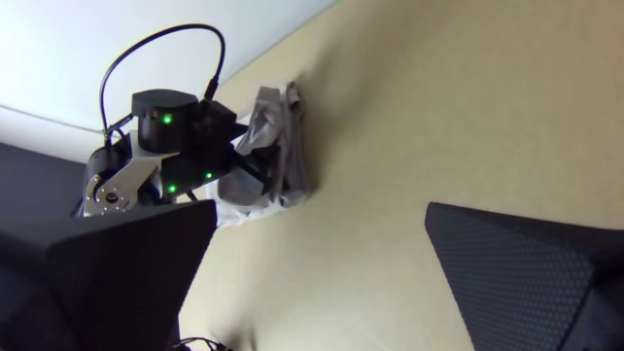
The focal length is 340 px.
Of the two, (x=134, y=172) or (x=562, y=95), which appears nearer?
(x=562, y=95)

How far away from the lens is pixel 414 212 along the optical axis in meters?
0.382

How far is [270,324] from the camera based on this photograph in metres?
0.556

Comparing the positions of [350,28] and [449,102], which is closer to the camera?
[449,102]

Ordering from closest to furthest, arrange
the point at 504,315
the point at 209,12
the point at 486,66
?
the point at 504,315, the point at 486,66, the point at 209,12

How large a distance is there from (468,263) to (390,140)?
1.145 ft

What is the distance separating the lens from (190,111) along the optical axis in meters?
0.343

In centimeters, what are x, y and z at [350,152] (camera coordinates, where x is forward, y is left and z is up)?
(46.9, -5.4, 3.3)

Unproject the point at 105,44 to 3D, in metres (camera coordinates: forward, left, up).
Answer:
(0.615, 0.479, 0.281)

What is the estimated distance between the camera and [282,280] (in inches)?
21.45

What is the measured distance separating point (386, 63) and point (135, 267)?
432mm

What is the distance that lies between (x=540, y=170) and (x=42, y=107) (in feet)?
4.333

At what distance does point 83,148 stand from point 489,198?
1.553 m

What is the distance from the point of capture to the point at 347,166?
0.470 meters

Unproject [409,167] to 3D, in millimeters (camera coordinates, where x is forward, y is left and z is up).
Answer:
(394, -118, 8)

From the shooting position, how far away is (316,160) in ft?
1.694

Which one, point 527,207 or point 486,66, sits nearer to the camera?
point 527,207

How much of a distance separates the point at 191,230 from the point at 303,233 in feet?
1.430

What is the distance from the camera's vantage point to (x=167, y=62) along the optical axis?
0.716 meters

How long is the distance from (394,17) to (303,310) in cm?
46.4

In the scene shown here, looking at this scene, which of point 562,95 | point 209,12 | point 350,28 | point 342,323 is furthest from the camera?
point 209,12

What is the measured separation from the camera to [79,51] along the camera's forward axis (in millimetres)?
620

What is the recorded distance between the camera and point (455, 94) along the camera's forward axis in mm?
355
